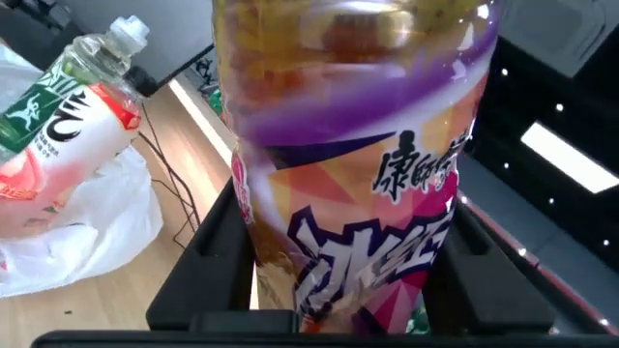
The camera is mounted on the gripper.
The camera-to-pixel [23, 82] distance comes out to 39.2cm.
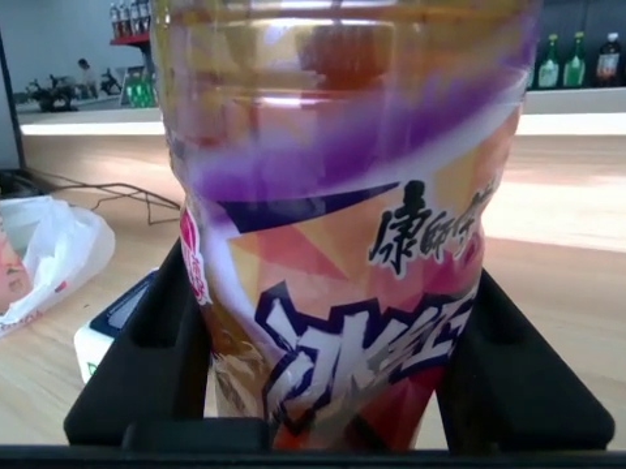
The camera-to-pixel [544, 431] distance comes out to 6.5cm.
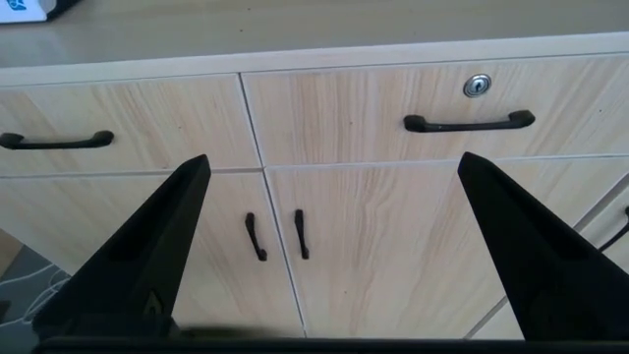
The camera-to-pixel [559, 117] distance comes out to 37.3cm.
